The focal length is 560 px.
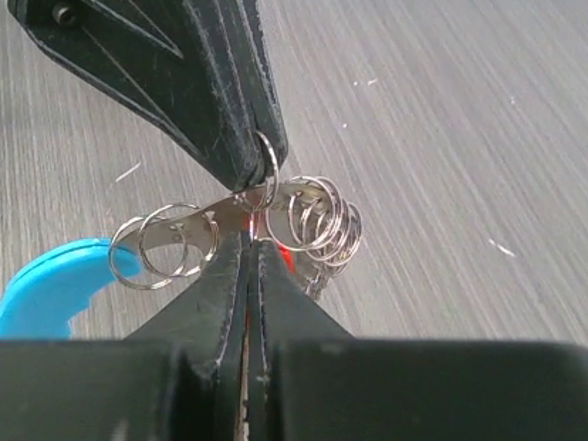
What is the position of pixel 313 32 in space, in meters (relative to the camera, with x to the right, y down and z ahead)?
(0.018, -0.182, 0.528)

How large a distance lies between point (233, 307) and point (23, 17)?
110mm

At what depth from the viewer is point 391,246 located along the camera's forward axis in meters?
0.419

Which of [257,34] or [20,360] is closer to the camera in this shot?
[20,360]

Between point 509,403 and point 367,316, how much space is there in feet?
1.171

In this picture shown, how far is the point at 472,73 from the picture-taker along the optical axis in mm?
552

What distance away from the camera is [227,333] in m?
0.084

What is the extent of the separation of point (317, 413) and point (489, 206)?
461mm

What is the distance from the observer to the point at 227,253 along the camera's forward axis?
12.8 cm

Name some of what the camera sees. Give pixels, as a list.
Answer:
- red-headed key [287,258]

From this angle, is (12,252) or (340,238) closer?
(340,238)

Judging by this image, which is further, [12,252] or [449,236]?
[449,236]

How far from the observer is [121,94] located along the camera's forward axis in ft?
0.498

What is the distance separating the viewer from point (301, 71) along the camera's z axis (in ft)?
1.622

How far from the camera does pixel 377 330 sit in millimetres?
381

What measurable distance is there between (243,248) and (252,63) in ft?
0.155

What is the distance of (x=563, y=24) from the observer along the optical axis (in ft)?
2.096

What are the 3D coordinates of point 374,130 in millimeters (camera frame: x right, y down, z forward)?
(68, -78, 478)
